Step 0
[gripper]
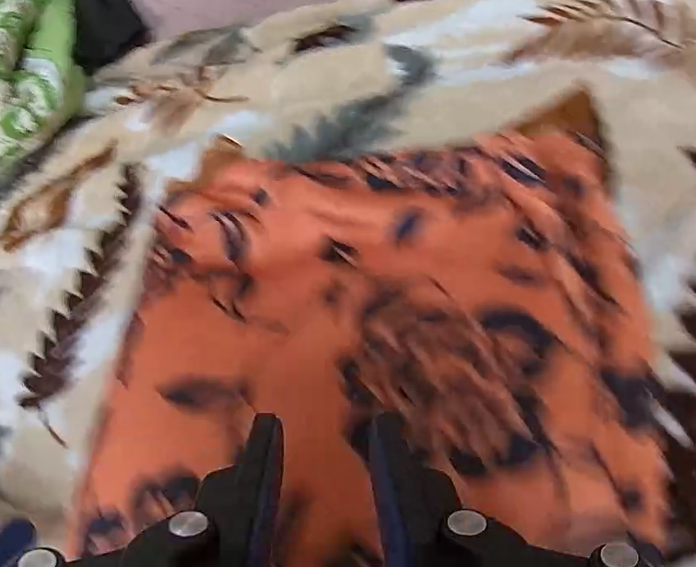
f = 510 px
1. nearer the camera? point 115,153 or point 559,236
Point 559,236.
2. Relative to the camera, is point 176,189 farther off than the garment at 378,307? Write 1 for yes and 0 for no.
1
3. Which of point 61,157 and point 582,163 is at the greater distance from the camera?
Point 61,157.
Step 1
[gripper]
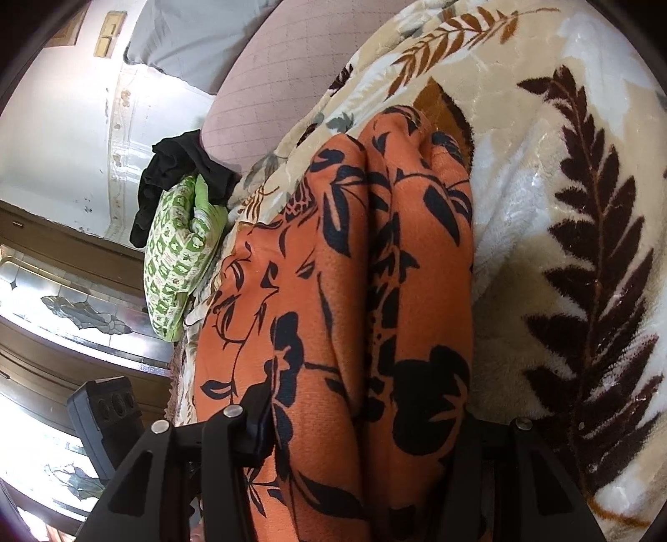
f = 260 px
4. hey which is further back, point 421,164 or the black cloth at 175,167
The black cloth at 175,167.
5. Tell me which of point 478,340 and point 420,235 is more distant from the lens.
Point 478,340.
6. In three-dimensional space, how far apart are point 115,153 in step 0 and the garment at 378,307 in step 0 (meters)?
0.342 m.
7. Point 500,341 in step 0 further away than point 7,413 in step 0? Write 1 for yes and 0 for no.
0
